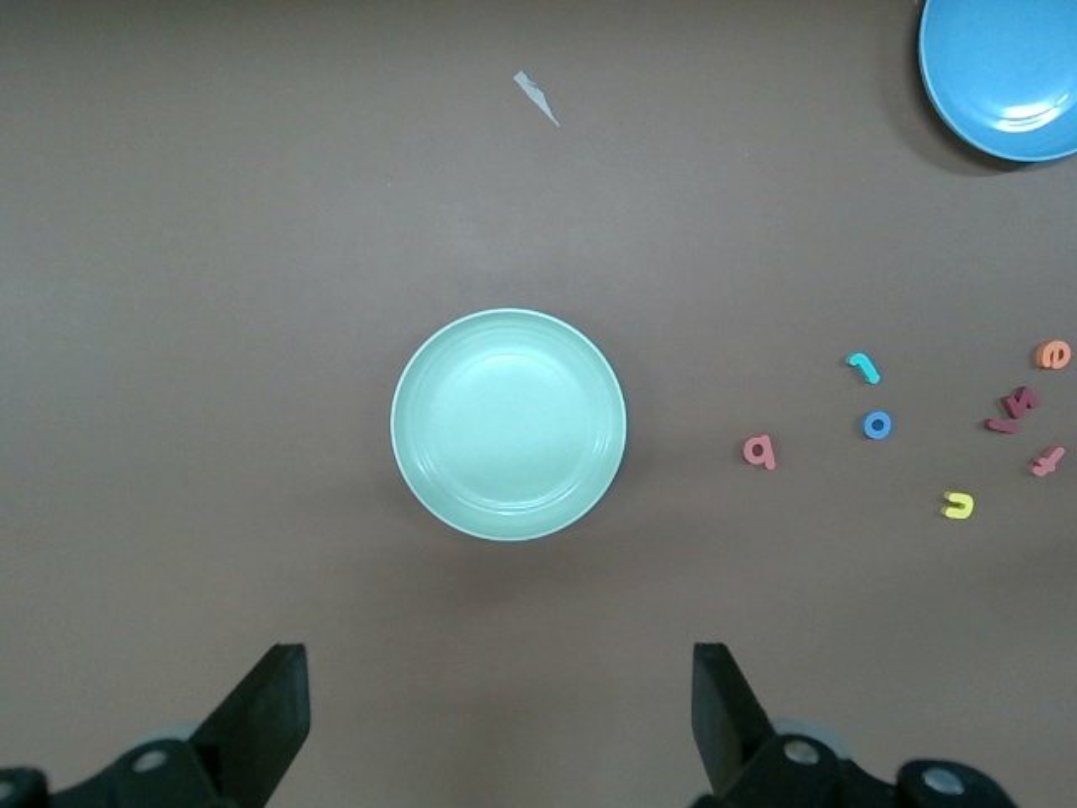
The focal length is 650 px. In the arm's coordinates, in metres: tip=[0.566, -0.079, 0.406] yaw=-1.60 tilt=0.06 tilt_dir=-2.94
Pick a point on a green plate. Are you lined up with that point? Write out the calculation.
Green plate: at (510, 419)
Going straight down, the gripper lands at: (525, 412)
Offset right in the picture ≈ -0.013 m
Offset up in the picture ≈ -0.006 m
Picture right, in the arm's axes = (cos(yaw), sin(yaw)) = (cos(-1.60), sin(-1.60)) = (-0.029, -1.000)
Picture up, in the arm's axes = (-sin(yaw), cos(yaw)) = (1.000, -0.029)
Move = offset right × picture right + offset up × picture up = -0.013 × (-0.029, -1.000) + (-0.006) × (1.000, -0.029) = (-0.006, 0.013) m
New position = tip + move = (0.566, -0.079) + (-0.006, 0.013) = (0.560, -0.066) m
Distance to move = √((-0.006)² + 0.013²) = 0.014 m
Lined up (within 0.02 m)? 0.014 < 0.02, so yes
